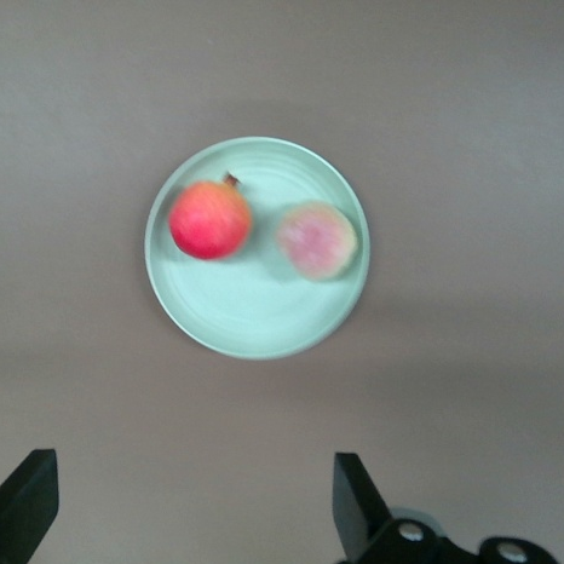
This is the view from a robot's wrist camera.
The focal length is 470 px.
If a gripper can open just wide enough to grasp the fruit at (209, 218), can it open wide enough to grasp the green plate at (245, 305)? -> no
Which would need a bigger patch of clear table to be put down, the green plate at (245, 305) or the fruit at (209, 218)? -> the green plate
